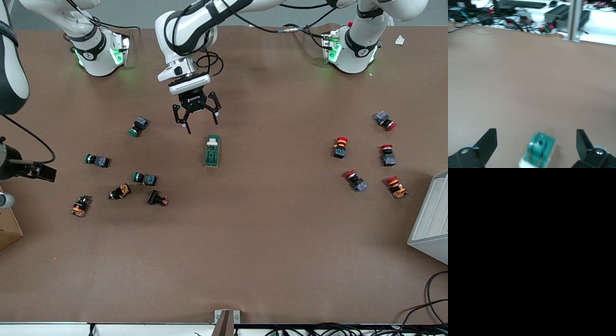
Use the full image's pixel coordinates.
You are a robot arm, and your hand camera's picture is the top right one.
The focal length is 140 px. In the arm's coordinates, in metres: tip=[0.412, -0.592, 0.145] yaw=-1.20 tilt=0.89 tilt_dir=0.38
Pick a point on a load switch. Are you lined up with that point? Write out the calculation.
Load switch: at (538, 152)
Spot straight below the gripper: (540, 166)
Error right in the picture: about -0.004 m
Error up in the picture: about 0.020 m
Picture right, in the arm's axes = (cos(yaw), sin(yaw)) = (cos(-1.20), sin(-1.20)) = (0.362, -0.932)
Picture up, in the arm's axes = (-sin(yaw), cos(yaw)) = (0.932, 0.362)
Move = error right * picture right + error up * picture up = -0.004 * (0.362, -0.932) + 0.020 * (0.932, 0.362) = (0.017, 0.011) m
Goal = tip + move = (0.412, -0.592) + (0.017, 0.011) = (0.429, -0.581) m
Length of the move = sqrt(0.017^2 + 0.011^2) = 0.02025 m
Lined up (within 0.02 m)? 0.02025 >= 0.02, so no
